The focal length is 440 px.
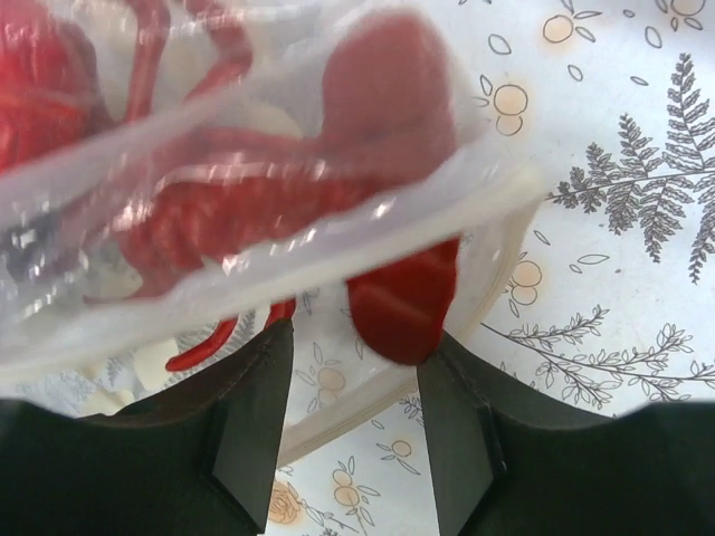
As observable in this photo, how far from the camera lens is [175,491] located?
0.059 metres

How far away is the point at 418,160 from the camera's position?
0.498 ft

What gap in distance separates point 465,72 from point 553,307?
0.088 metres

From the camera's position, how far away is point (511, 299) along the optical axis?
16.1cm

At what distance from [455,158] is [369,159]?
0.099 ft

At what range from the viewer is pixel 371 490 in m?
0.203

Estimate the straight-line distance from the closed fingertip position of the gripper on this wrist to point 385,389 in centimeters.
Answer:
5.1

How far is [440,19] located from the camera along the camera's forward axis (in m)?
0.147

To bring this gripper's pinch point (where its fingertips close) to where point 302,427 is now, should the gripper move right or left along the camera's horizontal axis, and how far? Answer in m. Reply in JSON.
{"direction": "left", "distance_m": 0.025}

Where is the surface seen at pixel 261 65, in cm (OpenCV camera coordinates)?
(-3.6, -7.8, 16.4)

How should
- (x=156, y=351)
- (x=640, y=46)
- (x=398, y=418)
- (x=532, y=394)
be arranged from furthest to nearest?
(x=156, y=351)
(x=398, y=418)
(x=640, y=46)
(x=532, y=394)

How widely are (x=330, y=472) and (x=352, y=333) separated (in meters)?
0.074

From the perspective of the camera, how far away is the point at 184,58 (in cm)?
17.1

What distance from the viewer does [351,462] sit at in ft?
0.666

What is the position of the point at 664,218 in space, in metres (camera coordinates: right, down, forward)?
(0.098, -0.017, 0.138)

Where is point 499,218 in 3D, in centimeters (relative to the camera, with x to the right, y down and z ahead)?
(5.0, -1.9, 15.4)

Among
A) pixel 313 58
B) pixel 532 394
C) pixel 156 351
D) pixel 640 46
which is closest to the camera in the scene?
pixel 532 394

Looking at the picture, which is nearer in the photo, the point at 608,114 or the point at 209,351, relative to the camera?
the point at 608,114

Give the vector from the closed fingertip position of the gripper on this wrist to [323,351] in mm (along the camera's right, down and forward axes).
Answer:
(-14, 15, 44)

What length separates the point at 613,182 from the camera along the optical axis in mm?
141

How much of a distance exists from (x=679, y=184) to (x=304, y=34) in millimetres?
136

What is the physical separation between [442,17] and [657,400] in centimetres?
15.1

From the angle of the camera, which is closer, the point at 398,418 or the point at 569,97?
the point at 569,97

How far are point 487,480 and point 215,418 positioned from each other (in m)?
0.044

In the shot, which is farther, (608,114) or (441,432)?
(608,114)

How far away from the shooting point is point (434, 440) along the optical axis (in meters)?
0.115

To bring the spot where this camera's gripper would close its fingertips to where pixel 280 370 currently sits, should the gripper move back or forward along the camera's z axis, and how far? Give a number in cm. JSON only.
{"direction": "back", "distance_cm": 2.3}
